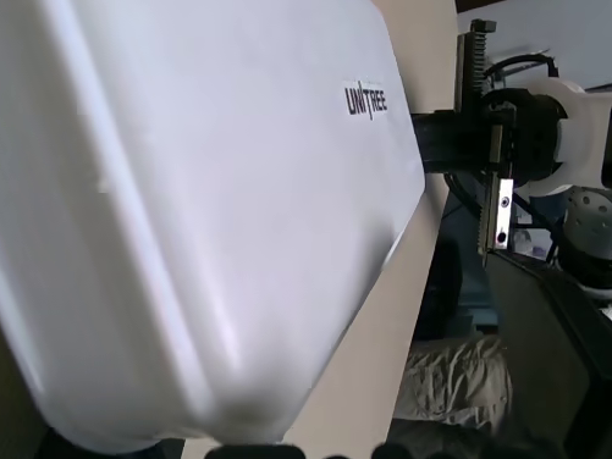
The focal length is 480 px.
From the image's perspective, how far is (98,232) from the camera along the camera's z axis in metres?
0.062

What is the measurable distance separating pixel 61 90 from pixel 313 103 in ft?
0.210

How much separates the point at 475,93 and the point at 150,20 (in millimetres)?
240

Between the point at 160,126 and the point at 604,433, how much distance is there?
8.2 cm

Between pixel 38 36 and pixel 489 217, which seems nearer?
pixel 38 36

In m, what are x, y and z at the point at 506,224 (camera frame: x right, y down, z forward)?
(0.115, -0.003, 0.275)

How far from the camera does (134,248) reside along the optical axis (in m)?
0.062

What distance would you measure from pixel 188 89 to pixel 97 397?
4.7cm

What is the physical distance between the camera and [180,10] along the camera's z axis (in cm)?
7.5

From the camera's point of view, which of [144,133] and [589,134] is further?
[589,134]

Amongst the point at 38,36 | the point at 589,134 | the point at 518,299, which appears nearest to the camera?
the point at 38,36

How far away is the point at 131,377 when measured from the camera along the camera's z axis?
66mm

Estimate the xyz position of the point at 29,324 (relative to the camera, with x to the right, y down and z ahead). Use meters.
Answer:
(-0.038, 0.013, 0.067)

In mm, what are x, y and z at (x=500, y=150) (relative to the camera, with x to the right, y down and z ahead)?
(106, -43, 263)

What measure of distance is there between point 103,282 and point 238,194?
0.025 m

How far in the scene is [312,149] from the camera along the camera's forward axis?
10.9 cm

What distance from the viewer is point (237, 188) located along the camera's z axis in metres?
0.078

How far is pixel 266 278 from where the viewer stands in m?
0.080

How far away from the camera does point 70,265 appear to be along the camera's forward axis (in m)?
0.064

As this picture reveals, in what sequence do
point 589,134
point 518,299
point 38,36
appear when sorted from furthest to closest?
point 589,134
point 518,299
point 38,36

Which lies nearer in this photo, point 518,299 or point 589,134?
point 518,299

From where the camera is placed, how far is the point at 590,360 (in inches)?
3.01

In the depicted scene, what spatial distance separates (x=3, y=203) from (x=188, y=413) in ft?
0.122
